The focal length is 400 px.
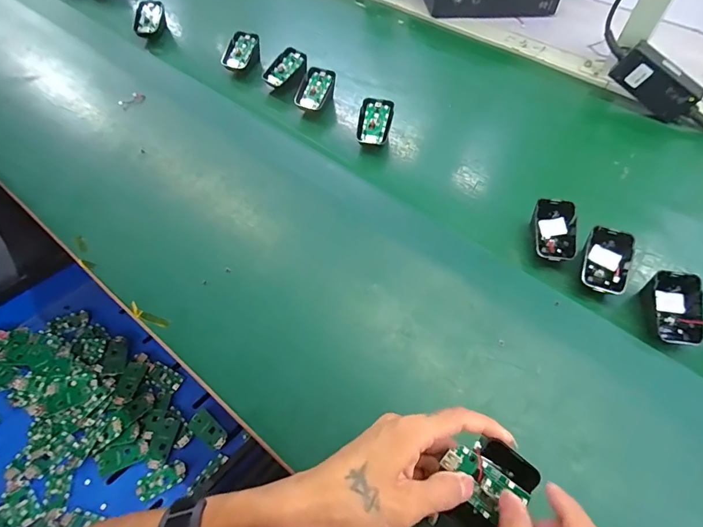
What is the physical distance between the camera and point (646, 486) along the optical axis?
321mm

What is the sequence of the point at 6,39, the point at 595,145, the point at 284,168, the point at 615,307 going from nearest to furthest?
the point at 615,307, the point at 284,168, the point at 595,145, the point at 6,39

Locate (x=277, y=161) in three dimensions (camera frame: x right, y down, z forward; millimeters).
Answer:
(-98, -134, 528)

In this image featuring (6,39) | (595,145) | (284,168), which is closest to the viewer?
(284,168)

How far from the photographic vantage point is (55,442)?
1.841ft

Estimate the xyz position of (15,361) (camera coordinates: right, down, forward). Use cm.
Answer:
(-51.8, 15.0, 62.3)

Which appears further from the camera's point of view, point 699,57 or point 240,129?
point 699,57

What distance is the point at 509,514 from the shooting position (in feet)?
0.84

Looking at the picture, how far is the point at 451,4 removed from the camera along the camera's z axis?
0.71m

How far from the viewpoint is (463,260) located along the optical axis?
43.5cm

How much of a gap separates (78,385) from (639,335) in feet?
2.42

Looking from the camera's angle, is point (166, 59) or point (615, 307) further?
point (166, 59)

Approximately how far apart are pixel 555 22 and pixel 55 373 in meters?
1.04

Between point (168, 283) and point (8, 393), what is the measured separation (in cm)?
38.5

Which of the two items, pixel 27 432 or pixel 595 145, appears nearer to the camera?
pixel 27 432

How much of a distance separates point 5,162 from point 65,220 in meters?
0.18

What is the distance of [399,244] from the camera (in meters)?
0.45

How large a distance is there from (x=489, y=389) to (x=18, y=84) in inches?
31.72

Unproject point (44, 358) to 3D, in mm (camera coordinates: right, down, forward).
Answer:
(-476, 147, 626)

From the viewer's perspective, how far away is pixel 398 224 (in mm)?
461

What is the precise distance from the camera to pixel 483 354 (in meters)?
0.38

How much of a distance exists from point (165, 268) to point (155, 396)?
25.7cm

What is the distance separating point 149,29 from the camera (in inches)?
27.20
